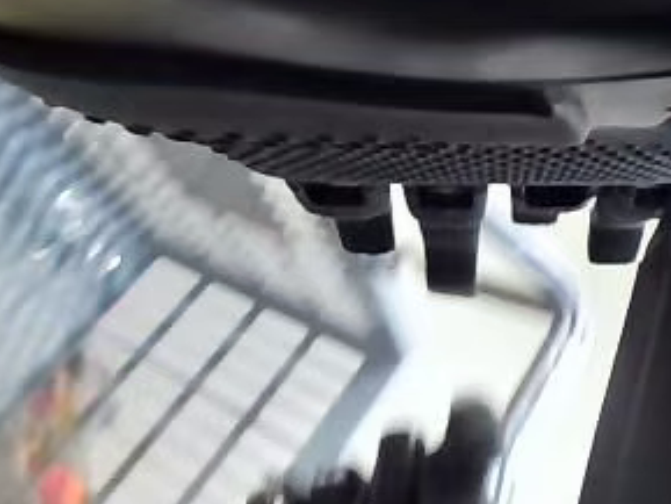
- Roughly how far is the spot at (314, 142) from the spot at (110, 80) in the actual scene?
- 2.1 centimeters
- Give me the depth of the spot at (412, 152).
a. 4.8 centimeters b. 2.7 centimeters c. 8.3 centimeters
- c.
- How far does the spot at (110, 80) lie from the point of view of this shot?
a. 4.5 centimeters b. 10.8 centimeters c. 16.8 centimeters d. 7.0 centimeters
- d.
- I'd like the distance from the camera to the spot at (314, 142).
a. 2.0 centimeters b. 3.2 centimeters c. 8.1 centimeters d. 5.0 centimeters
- c.
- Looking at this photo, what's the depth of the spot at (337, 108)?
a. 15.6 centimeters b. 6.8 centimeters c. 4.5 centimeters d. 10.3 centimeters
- b.
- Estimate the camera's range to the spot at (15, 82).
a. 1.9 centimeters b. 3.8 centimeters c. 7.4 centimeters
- c.
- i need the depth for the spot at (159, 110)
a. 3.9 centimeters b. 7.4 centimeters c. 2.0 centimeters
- b.
